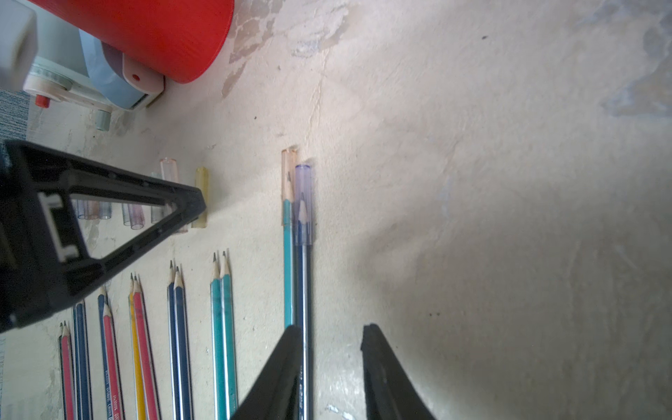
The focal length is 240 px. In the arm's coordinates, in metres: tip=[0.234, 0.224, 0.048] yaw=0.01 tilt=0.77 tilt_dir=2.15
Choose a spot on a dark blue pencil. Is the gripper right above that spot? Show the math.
Dark blue pencil: pixel (303, 291)
Going straight down, the gripper lands at: (366, 319)
Error right in the picture: about -0.038 m
Error up in the picture: about 0.011 m
Picture right, in the arm's axes = (cos(yaw), sin(yaw)) = (cos(0.01), sin(0.01)) = (1.000, 0.010)
Picture up, in the arm's axes = (-sin(yaw), cos(yaw)) = (-0.010, 1.000)
Move = error right * picture right + error up * picture up = -0.038 * (1.000, 0.010) + 0.011 * (-0.010, 1.000) = (-0.038, 0.011) m
Goal = tip + move = (0.234, 0.224) + (-0.038, 0.011) = (0.196, 0.235) m
Length of the move = sqrt((-0.038)^2 + 0.011^2) = 0.040 m
Lined up (within 0.02 m)? 0.040 >= 0.02, so no
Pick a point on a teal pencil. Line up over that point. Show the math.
Teal pencil: pixel (288, 273)
Going straight down, the gripper lands at: (366, 319)
Error right in the picture: about -0.048 m
Error up in the picture: about 0.020 m
Picture right, in the arm's axes = (cos(yaw), sin(yaw)) = (cos(0.01), sin(0.01)) = (1.000, 0.010)
Picture up, in the arm's axes = (-sin(yaw), cos(yaw)) = (-0.010, 1.000)
Move = error right * picture right + error up * picture up = -0.048 * (1.000, 0.010) + 0.020 * (-0.010, 1.000) = (-0.048, 0.020) m
Goal = tip + move = (0.234, 0.224) + (-0.048, 0.020) = (0.186, 0.244) m
Length of the move = sqrt((-0.048)^2 + 0.020^2) = 0.052 m
Already lined up (within 0.02 m)? 0.052 >= 0.02, so no
